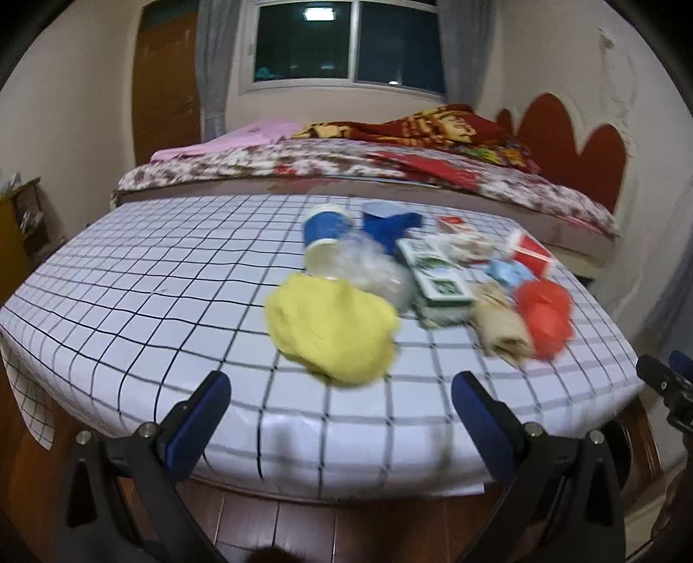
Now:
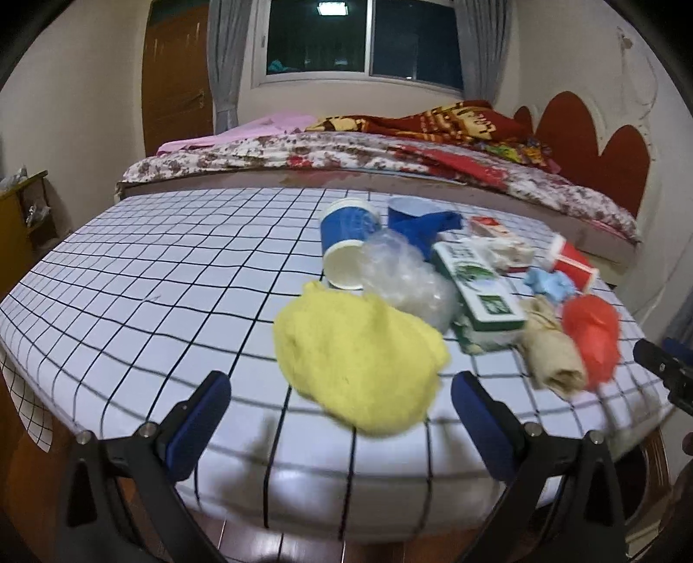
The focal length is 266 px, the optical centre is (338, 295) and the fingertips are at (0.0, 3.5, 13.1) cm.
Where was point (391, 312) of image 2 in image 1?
[356, 292]
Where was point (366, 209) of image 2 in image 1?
[340, 213]
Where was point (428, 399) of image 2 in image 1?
[385, 358]
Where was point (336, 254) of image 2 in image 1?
[315, 251]
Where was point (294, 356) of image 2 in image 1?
[281, 324]
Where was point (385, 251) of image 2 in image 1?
[353, 246]
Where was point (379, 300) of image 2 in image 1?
[347, 284]
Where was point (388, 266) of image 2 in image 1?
[355, 258]
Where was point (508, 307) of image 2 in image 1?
[459, 289]
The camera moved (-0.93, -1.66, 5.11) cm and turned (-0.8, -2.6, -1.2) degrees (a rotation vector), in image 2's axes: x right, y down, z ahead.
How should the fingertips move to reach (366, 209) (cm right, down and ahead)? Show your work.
Match in image 1: (340, 213)
Lens distortion: too large to triangulate
Depth by eye: about 26.9 cm
Right of the camera: about 3.0 cm
Down from the camera: about -9.1 cm
From the fingertips = (right, down, depth) - fingertips = (3.0, -9.1, 26.9) - (0.0, 3.5, 13.1) = (3.0, -12.6, 13.8) cm
Between the fingers? no
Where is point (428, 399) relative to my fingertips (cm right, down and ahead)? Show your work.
Match in image 1: (385, 358)
Lens distortion: too large to triangulate
Depth by eye: about 14.3 cm
Right of the camera: about 5.4 cm
Down from the camera: about 6.2 cm
From the fingertips = (right, down, depth) - fingertips = (5.4, 6.2, 14.3) - (0.0, 3.5, 13.1) = (5.4, 2.7, 1.2) cm
Between the fingers? no
